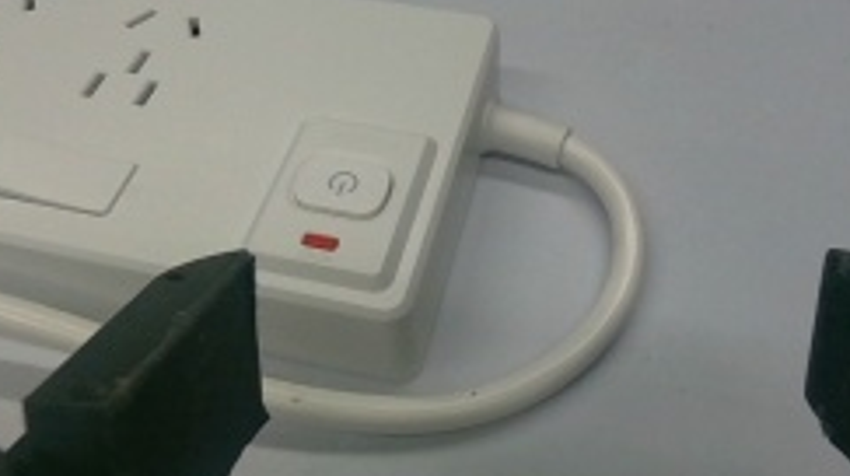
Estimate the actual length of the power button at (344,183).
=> 2 centimeters
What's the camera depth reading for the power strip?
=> 16 centimeters
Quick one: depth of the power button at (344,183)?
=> 15 centimeters
